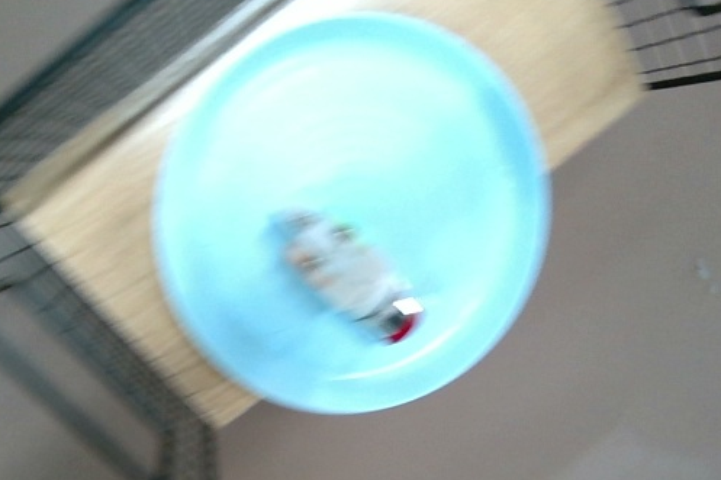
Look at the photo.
1. What's the actual width across the plate in millimetres? No need to be exact.
187 mm, roughly.
2. Find the distance between the plate and the camera. Measure in millimetres. No need to be exact.
Close to 268 mm.
